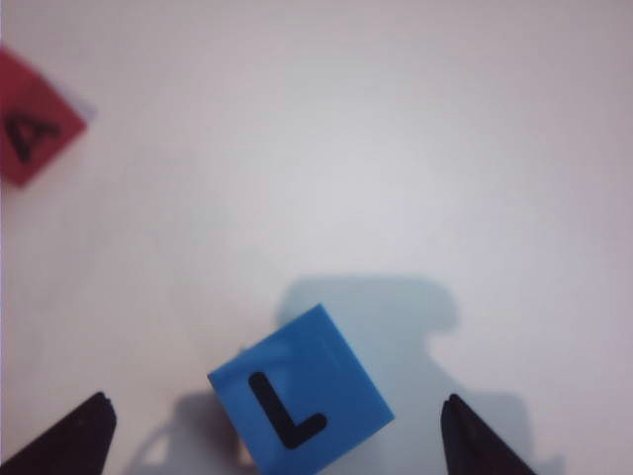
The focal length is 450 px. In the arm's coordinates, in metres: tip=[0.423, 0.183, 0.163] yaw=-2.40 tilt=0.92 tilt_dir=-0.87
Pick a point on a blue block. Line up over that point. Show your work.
Blue block: at (302, 401)
Going straight down, the gripper lands at: (288, 410)
Offset right in the image ≈ 0.004 m
Offset up in the image ≈ 0.003 m
Image right, in the arm's axes = (cos(yaw), sin(yaw)) = (cos(-2.40), sin(-2.40)) = (-0.737, -0.675)
Image up, in the arm's axes = (-sin(yaw), cos(yaw)) = (0.675, -0.737)
Move = offset right * image right + offset up * image up = 0.004 * (-0.737, -0.675) + 0.003 * (0.675, -0.737) = (-0.001, -0.005) m
Target = tip + move = (0.423, 0.183) + (-0.001, -0.005) = (0.422, 0.178) m
Length of the move = sqrt((-0.001)^2 + (-0.005)^2) = 0.005 m
Lined up before moving (within 0.02 m)? 0.005 < 0.02, so yes
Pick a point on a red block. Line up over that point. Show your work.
Red block: at (41, 124)
Going straight down, the gripper lands at: (288, 410)
Offset right in the image ≈ -0.131 m
Offset up in the image ≈ 0.132 m
Image right, in the arm's axes = (cos(yaw), sin(yaw)) = (cos(-2.40), sin(-2.40)) = (-0.737, -0.675)
Image up, in the arm's axes = (-sin(yaw), cos(yaw)) = (0.675, -0.737)
Move = offset right * image right + offset up * image up = -0.131 * (-0.737, -0.675) + 0.132 * (0.675, -0.737) = (0.186, -0.009) m
Target = tip + move = (0.423, 0.183) + (0.186, -0.009) = (0.609, 0.174) m
Length of the move = sqrt(0.186^2 + (-0.009)^2) = 0.186 m
Lined up before moving (within 0.02 m)? 0.186 >= 0.02, so no
